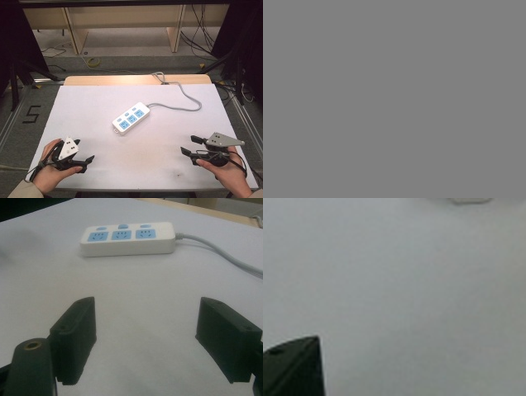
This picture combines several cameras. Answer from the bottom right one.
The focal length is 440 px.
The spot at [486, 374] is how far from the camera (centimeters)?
Its depth is about 17.5 cm.
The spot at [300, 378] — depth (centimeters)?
The camera is 9.1 cm from the spot at [300, 378].
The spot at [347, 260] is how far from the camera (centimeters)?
Its depth is about 23.6 cm.
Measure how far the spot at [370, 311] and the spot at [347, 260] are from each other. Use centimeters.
Looks like 3.8 cm.
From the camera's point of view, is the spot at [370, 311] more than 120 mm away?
Yep
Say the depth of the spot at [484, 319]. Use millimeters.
The spot at [484, 319] sits about 191 mm away.
